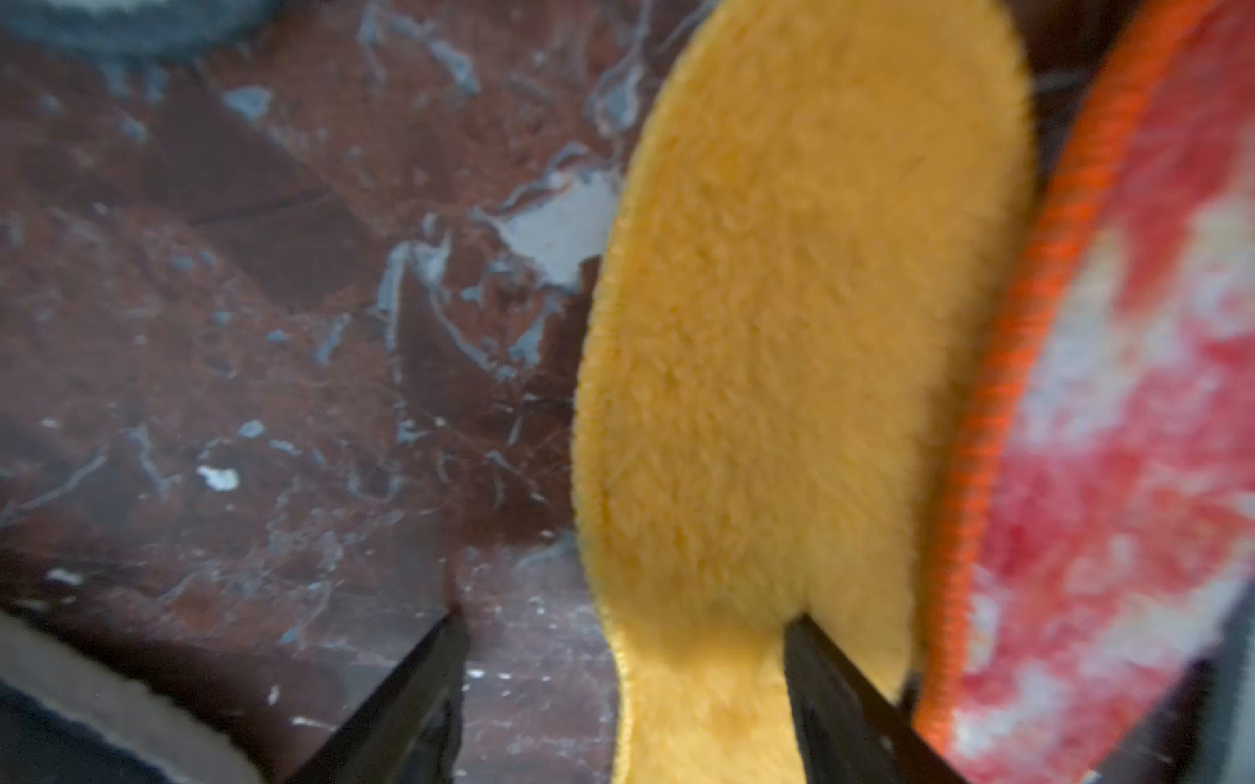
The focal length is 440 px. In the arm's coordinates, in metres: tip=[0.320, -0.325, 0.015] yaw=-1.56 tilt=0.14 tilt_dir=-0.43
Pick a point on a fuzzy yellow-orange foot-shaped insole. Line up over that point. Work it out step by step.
Fuzzy yellow-orange foot-shaped insole: at (742, 404)
Going straight down, the gripper lands at: (626, 637)
Error right in the image ~ 0.020 m
Error up in the image ~ 0.052 m
Image right, in the arm's axes = (cos(yaw), sin(yaw)) = (cos(-1.56), sin(-1.56)) = (0.011, -1.000)
Image up, in the arm's axes = (-sin(yaw), cos(yaw)) = (1.000, 0.011)
Move = error right * image right + error up * image up = 0.020 * (0.011, -1.000) + 0.052 * (1.000, 0.011) = (0.052, -0.019) m
Target = tip + move = (0.320, -0.325) + (0.052, -0.019) = (0.372, -0.344) m
Distance to move = sqrt(0.052**2 + (-0.019)**2) = 0.055 m
Lined up to begin with (within 0.02 m)? 0.055 >= 0.02, so no
